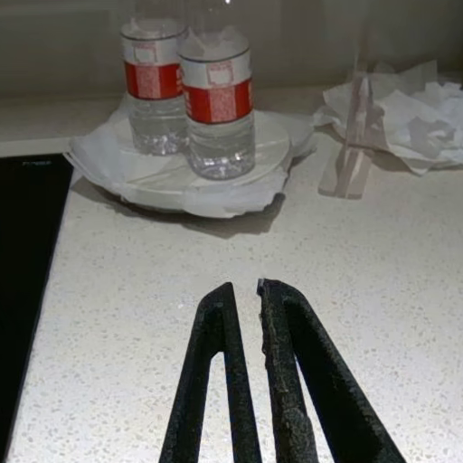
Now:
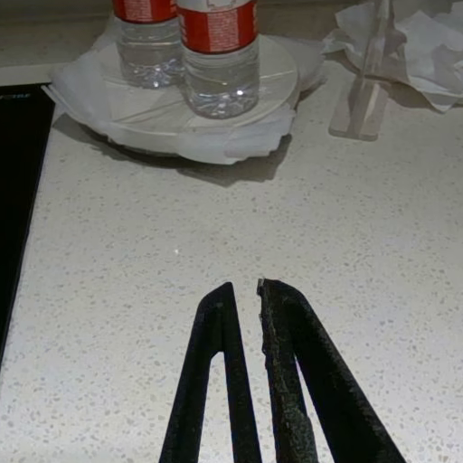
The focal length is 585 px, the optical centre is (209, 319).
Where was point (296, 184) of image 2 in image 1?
[288, 236]
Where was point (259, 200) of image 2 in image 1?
[256, 249]
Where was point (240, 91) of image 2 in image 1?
[237, 156]
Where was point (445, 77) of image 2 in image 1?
[420, 144]
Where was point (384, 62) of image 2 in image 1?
[366, 133]
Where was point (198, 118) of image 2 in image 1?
[201, 180]
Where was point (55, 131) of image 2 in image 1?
[73, 192]
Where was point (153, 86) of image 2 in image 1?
[161, 153]
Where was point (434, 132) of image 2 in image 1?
[412, 191]
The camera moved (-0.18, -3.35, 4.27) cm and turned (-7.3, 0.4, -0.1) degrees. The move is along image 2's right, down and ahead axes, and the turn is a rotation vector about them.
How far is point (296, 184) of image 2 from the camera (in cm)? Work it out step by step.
Match in image 1: (288, 236)
Lens distortion: small
Corrected for the turn = (288, 236) rotated by (7.3, -0.4, 0.1) degrees = (286, 158)
Parallax in y = 158 - 184 = -26 px
Pixels from centre = 158 - 319 = -161 px
Depth = (focal length * move down - pixels from centre * move ahead) / parallax = (585 * (-3.35) - (-161) * 4.27) / (-26) = (-1959.75 - (-687.47)) / (-26) = -1272.28 / (-26) = 48.9 cm
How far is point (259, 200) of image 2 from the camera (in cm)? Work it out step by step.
Match in image 1: (256, 249)
Lens distortion: small
Corrected for the turn = (256, 249) rotated by (7.3, -0.4, 0.1) degrees = (253, 172)
Parallax in y = 172 - 200 = -28 px
Pixels from centre = 172 - 319 = -147 px
Depth = (focal length * move down - pixels from centre * move ahead) / parallax = (585 * (-3.35) - (-147) * 4.27) / (-28) = (-1959.75 - (-627.69)) / (-28) = -1332.06 / (-28) = 47.6 cm
